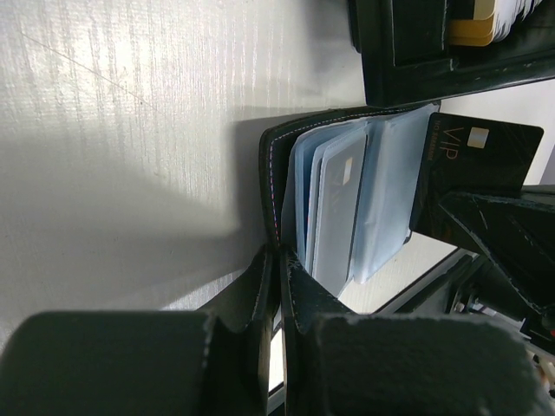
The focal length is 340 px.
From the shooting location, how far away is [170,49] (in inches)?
3.42

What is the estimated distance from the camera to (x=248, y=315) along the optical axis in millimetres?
75

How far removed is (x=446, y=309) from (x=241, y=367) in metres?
0.47

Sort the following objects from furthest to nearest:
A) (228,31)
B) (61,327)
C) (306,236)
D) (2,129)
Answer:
(306,236)
(228,31)
(2,129)
(61,327)

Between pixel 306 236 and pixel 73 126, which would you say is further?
pixel 306 236

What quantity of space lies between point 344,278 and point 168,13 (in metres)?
0.14

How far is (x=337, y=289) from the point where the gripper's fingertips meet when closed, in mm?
45

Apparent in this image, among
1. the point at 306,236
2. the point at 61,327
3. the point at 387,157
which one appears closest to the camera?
the point at 61,327

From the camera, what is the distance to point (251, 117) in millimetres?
115

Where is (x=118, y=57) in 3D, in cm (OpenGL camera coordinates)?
(-3.8, 3.7, -8.0)

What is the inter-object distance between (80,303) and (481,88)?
0.14 m

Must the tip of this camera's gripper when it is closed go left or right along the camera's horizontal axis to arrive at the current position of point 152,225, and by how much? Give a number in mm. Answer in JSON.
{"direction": "left", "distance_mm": 37}

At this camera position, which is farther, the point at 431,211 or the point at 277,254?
the point at 431,211

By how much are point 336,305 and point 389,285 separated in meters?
0.24

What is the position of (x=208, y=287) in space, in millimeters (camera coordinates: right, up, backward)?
(-27, -28, -128)

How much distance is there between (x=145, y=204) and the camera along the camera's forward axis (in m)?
0.10

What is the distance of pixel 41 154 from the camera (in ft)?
0.25

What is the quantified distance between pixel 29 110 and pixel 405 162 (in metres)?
0.16

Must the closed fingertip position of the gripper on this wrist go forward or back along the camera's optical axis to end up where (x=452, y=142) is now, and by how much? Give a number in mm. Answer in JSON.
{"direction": "forward", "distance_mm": 43}

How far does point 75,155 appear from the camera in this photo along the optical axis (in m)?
0.08

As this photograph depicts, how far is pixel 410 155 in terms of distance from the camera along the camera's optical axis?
0.18 metres

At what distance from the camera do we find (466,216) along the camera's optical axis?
19.5 centimetres

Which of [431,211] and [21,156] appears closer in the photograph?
[21,156]

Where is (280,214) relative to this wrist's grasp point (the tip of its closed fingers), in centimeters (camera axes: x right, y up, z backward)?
(0.2, 1.7, 2.2)

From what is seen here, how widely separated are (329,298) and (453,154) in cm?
14.9

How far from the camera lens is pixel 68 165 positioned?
82mm

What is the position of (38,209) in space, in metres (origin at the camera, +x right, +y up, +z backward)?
(-0.058, 0.001, -0.081)
